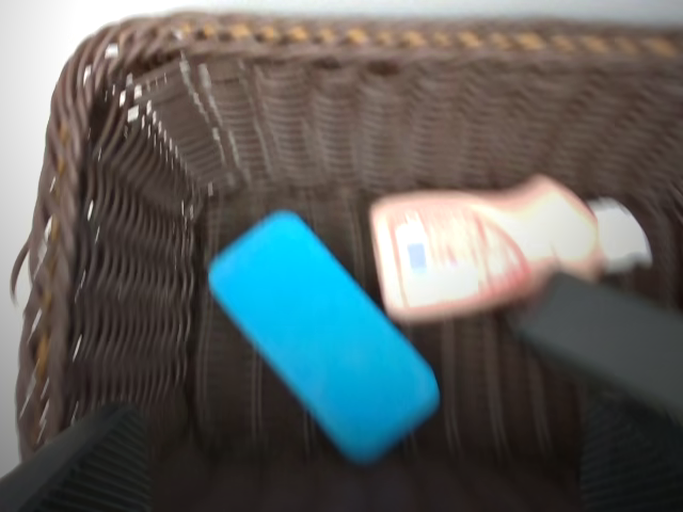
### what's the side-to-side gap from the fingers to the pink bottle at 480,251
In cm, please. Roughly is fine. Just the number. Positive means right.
+5

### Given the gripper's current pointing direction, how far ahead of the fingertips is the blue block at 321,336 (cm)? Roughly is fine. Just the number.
13

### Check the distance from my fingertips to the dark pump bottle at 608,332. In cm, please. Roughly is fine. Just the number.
14

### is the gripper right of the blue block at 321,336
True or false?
true

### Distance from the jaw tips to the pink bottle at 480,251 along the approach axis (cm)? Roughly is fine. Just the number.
15

